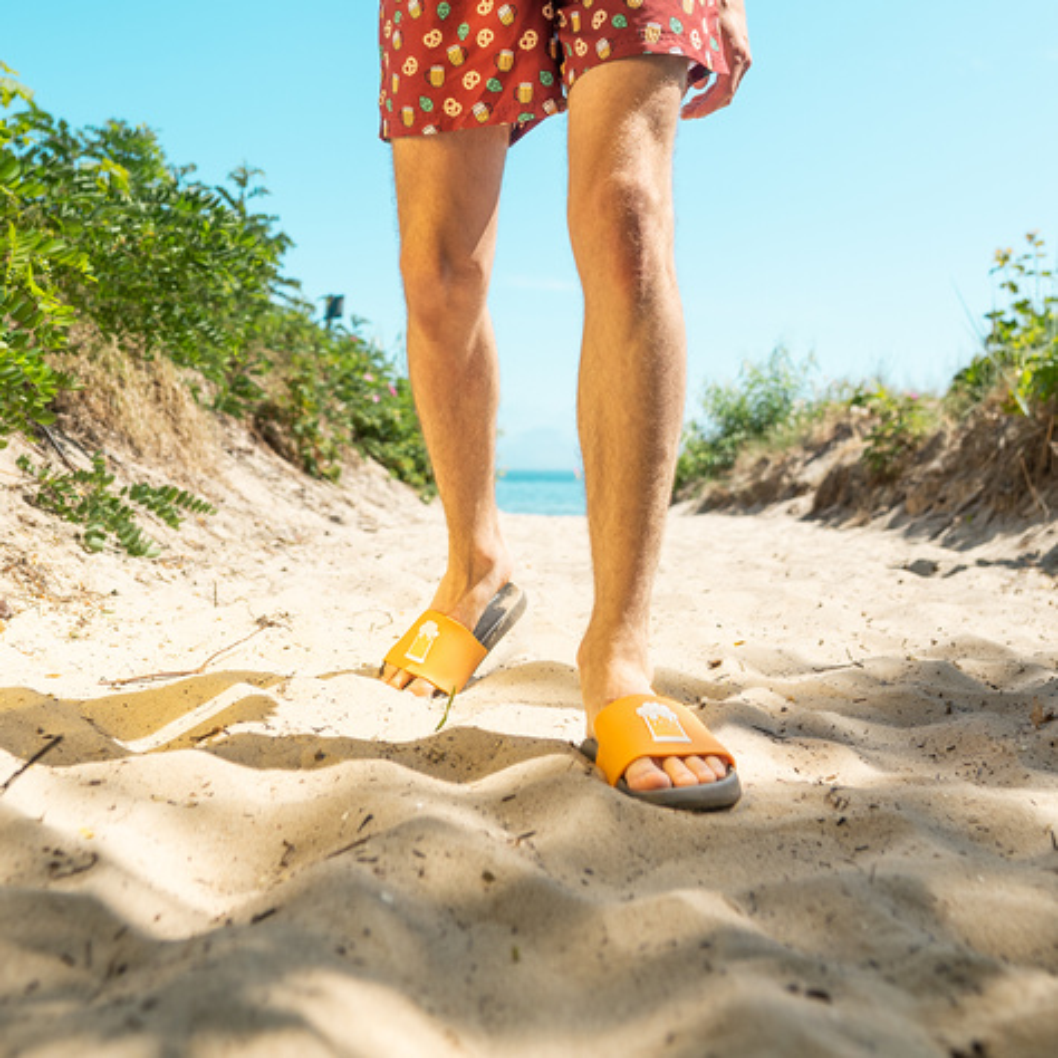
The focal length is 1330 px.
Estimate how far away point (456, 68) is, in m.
1.50
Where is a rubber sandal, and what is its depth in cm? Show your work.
Pixel: (659, 739)
Endpoints: (597, 717), (739, 793)
Size in the image = sqrt((739 - 597)^2 + (793 - 717)^2) = 161 px
Actual size ≈ 15.5 cm
Distance = focal length * actual size / size in the image = 1330 * 15.5 / 161 = 128.0 cm
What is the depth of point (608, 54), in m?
1.33
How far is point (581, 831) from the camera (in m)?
1.17
